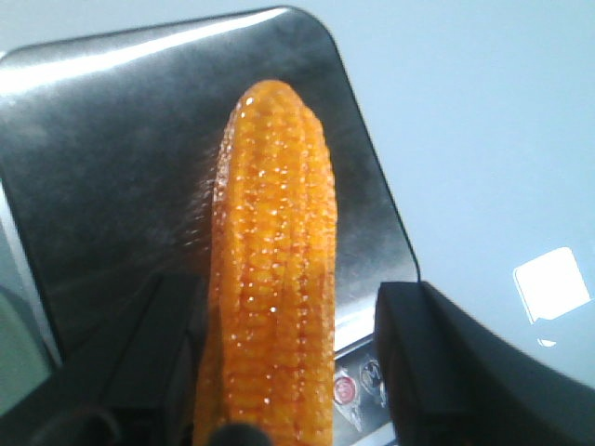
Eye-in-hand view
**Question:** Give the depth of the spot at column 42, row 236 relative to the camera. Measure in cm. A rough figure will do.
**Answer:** 15

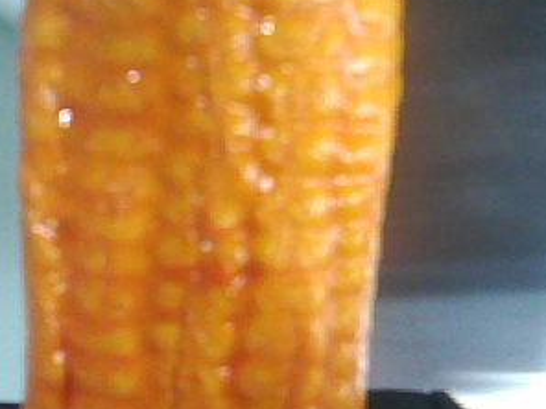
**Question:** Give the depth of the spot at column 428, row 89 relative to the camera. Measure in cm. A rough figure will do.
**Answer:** 17

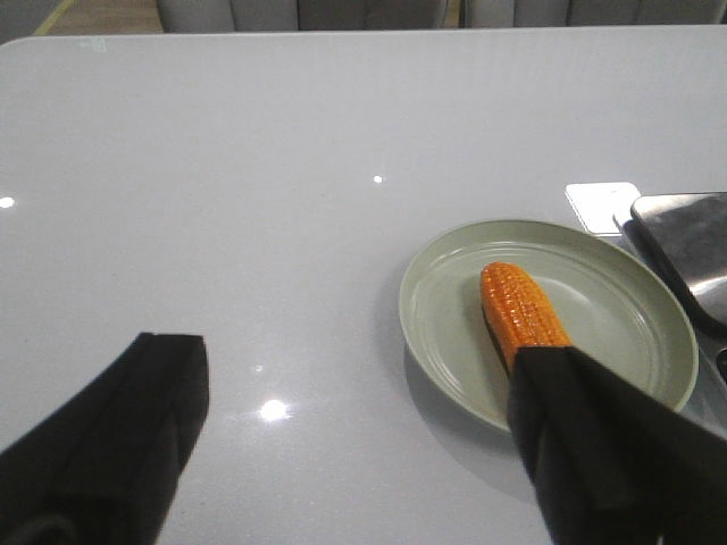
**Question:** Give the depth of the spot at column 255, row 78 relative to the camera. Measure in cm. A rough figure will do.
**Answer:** 69

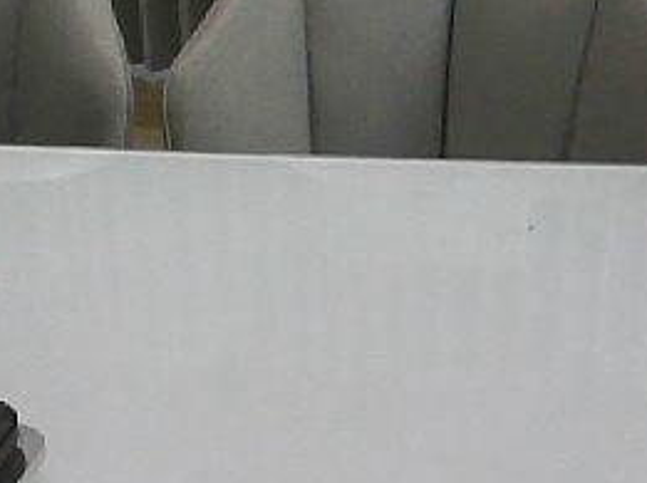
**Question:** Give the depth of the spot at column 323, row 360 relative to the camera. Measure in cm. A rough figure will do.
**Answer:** 58

